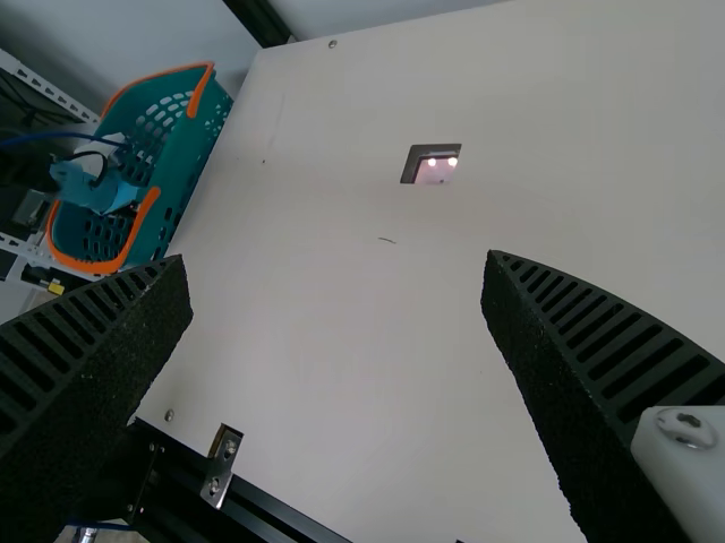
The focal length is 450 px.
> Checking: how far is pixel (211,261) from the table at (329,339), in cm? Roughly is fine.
around 24 centimetres
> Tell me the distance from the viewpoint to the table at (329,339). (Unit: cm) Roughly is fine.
around 47 centimetres
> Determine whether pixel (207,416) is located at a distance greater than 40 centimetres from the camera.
yes
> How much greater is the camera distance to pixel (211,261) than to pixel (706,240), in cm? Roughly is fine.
around 28 centimetres
